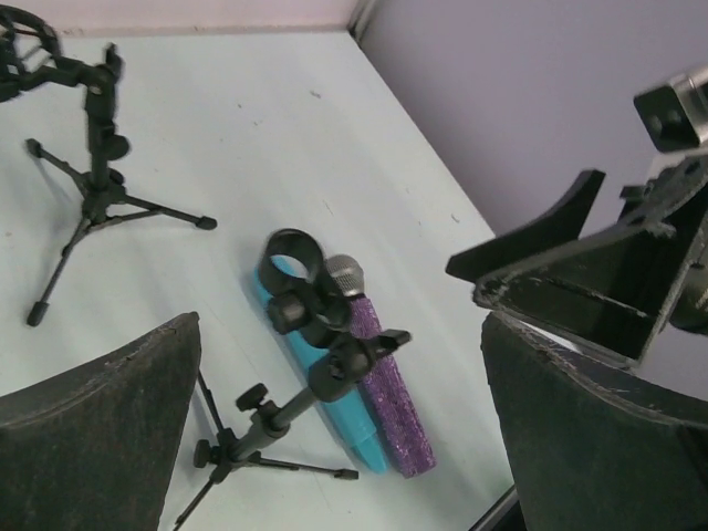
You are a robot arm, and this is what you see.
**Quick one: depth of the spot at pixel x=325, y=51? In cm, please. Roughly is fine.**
77 cm

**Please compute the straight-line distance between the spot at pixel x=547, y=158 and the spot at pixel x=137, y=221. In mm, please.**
557 mm

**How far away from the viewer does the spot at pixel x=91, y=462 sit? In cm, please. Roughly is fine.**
8 cm

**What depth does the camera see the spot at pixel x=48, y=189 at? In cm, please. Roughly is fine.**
46 cm

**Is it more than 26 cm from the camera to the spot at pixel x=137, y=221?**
yes

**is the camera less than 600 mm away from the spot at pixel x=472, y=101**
no

